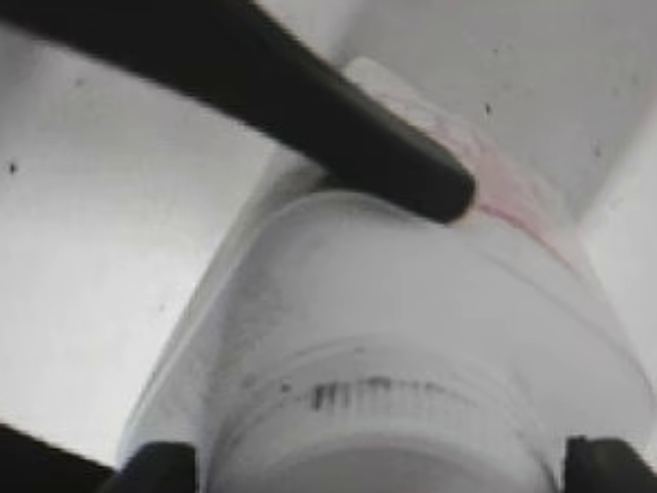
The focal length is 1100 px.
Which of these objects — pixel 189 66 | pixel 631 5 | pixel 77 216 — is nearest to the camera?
pixel 189 66

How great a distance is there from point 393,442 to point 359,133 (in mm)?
35

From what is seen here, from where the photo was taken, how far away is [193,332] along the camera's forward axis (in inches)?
5.16

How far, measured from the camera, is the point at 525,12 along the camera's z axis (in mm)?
211

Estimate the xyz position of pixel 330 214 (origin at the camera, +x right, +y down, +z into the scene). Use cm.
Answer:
(0.0, -0.4, 12.6)

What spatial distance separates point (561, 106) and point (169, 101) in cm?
7.8

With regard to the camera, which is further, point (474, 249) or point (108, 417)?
point (108, 417)

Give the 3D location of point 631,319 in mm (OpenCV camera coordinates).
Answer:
(64, 15, 229)

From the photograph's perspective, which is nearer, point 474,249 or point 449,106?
point 474,249

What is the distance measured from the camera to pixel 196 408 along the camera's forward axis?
12.5 cm

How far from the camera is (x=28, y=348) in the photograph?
242 mm

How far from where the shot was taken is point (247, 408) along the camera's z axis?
0.114 metres

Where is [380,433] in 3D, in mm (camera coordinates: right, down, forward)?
(5, 17, 101)

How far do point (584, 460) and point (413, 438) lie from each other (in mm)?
19

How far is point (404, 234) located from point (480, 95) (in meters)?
0.100

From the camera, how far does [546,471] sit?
0.358 ft

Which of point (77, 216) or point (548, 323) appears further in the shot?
point (77, 216)

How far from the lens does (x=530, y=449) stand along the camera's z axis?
0.108 metres

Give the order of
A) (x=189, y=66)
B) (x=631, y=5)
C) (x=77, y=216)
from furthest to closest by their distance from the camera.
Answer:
(x=77, y=216)
(x=631, y=5)
(x=189, y=66)

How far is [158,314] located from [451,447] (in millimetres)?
144

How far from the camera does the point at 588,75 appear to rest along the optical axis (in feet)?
0.701

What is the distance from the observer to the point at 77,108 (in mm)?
225
